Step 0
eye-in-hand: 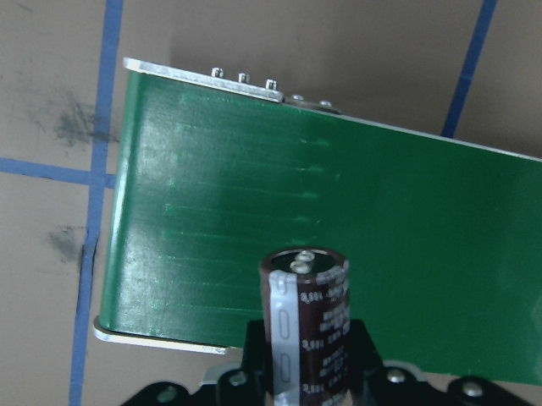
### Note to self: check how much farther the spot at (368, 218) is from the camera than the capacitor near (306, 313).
About 10.2 centimeters further away.

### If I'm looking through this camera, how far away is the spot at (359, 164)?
It's roughly 22.3 centimeters from the lens.

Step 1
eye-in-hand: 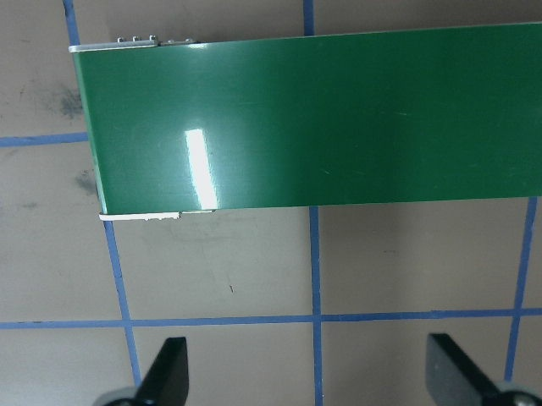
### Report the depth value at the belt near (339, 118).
That's 35.3 centimeters.

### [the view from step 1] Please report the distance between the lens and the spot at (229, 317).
49.0 centimeters or so.

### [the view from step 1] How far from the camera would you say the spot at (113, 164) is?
Roughly 37.0 centimeters from the viewpoint.

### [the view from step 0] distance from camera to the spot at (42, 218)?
28.2 centimeters.

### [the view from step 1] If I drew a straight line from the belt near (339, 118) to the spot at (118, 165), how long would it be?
Approximately 21.1 centimeters.

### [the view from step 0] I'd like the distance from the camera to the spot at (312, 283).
12.7 centimeters, roughly.

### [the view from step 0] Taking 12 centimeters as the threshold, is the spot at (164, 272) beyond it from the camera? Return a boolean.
True

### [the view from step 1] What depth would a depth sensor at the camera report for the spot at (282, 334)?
The spot at (282, 334) sits about 49.4 centimeters away.

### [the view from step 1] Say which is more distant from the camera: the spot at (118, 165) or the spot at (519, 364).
The farther one is the spot at (519, 364).

